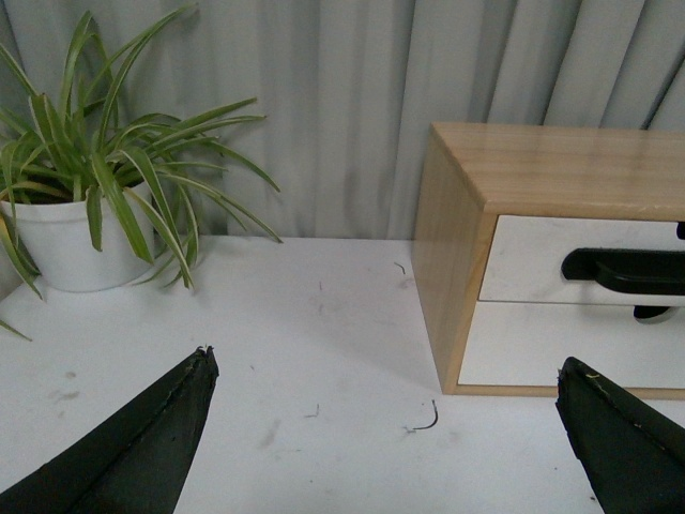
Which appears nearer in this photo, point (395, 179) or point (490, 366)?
point (490, 366)

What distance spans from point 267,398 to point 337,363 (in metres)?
0.085

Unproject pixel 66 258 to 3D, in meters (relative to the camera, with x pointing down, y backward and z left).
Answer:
(-0.006, -0.510, 0.331)

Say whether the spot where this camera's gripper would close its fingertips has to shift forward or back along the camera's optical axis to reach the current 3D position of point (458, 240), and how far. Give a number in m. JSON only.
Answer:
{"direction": "forward", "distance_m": 0.280}

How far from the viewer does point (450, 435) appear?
387 mm

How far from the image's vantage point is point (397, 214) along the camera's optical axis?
2.188 ft

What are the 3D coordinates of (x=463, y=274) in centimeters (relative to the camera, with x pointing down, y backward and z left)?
(1.0, -36.2, -10.3)

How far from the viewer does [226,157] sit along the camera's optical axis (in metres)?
0.619

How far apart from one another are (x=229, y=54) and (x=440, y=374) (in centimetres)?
46.8

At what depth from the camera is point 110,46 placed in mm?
536

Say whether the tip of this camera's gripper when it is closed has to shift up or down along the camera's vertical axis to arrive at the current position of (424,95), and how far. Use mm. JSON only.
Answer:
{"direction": "up", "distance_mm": 241}

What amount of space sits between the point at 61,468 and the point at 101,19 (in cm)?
61.9

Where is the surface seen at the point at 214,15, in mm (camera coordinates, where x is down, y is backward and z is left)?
(-306, -523, 158)

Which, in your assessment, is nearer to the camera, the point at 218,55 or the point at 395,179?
the point at 218,55

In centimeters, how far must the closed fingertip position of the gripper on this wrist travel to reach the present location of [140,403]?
5.2

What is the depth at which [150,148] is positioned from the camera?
554 mm

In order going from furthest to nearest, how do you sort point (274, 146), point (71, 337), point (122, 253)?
point (274, 146)
point (122, 253)
point (71, 337)

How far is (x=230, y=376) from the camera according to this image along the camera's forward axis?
44.1cm

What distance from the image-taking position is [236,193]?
653 millimetres

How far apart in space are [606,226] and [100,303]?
55.5 centimetres

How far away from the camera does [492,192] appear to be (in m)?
0.330

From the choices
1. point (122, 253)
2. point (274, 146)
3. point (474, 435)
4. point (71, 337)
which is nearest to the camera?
point (474, 435)

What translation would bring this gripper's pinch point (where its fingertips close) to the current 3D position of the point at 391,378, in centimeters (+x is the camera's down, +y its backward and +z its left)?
(9.9, -34.3, -4.2)

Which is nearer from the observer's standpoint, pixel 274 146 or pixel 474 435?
pixel 474 435

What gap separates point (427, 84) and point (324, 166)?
18.1 cm

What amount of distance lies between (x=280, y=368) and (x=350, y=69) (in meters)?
0.386

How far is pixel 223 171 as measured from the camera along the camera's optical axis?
0.630 meters
